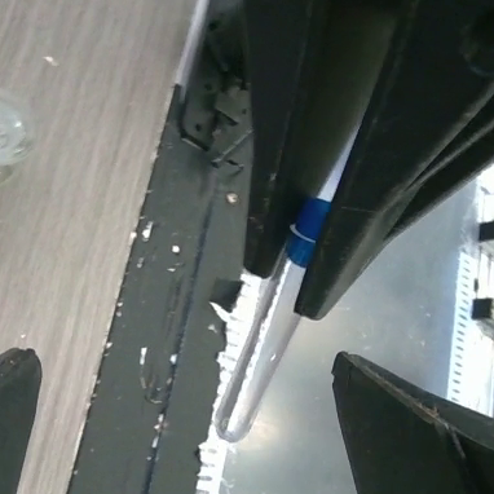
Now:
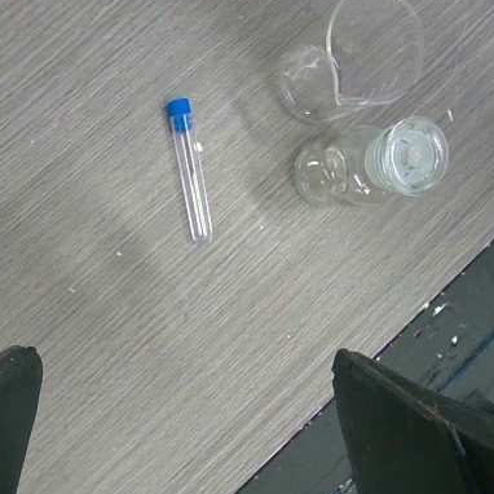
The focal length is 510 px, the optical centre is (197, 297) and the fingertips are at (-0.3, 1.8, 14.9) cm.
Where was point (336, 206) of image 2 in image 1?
out of view
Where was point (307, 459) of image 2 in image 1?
[112, 426]
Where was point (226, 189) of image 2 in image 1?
out of view
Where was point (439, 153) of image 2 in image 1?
[14, 113]
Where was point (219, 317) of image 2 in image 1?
out of view
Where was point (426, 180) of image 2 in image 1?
[26, 140]
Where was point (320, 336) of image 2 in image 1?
[53, 318]
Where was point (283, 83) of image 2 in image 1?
out of view
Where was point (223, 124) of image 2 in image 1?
out of view
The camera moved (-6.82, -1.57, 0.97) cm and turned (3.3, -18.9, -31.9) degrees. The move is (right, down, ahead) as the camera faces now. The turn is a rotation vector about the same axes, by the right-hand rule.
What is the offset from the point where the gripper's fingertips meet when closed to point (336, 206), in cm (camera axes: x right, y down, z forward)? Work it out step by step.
In image 1: out of view, so can't triangulate
Depth: about 30.5 cm
Right of the camera = (x - centre x) * depth / focal length = (336 - 197) * 30.5 / 510 = 8.3 cm
Down from the camera = (y - centre y) * depth / focal length = (206 - 297) * 30.5 / 510 = -5.4 cm
From the fingertips = (right, down, depth) - fingertips = (8.3, -5.4, 30.5) - (-0.3, 1.8, 14.9) = (8.6, -7.2, 15.6) cm
Would the fingertips close on that exact spot? no
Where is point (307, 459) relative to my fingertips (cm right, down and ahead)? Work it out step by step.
In image 1: (112, 426)
Lens distortion: small
With the camera's turn undone = (112, 426) rotated by (-3.3, 18.9, 31.9) degrees = (210, 435)
Parallax in x = 210 - 307 = -97 px
Pixels from centre = 210 - 197 = 13 px
Depth = (focal length * move right - pixels from centre * move ahead) / parallax = (510 * (-6.82) - 13 * 0.97) / (-97) = (-3478.2 - 12.61) / (-97) = -3490.81 / (-97) = 36.0 cm
Right of the camera = (x - centre x) * depth / focal length = (307 - 197) * 36.0 / 510 = 7.8 cm
Down from the camera = (y - centre y) * depth / focal length = (459 - 297) * 36.0 / 510 = 11.4 cm
From the fingertips = (right, down, depth) - fingertips = (7.8, 11.4, 36.0) - (-0.3, 1.8, 14.9) = (8.1, 9.6, 21.1) cm
Would the fingertips close on that exact spot? no
